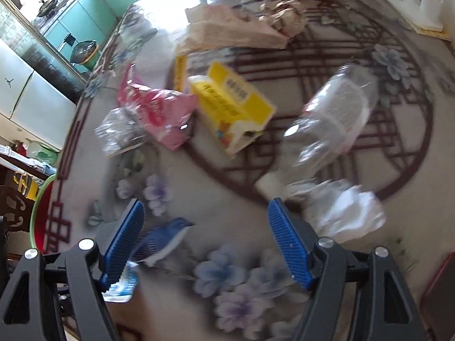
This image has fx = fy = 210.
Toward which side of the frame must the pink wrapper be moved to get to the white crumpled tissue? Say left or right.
Right.
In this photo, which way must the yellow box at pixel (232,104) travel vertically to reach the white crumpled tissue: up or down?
Down.
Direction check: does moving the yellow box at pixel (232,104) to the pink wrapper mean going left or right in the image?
Left.
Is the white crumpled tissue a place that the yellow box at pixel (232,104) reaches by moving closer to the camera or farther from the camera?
Closer.
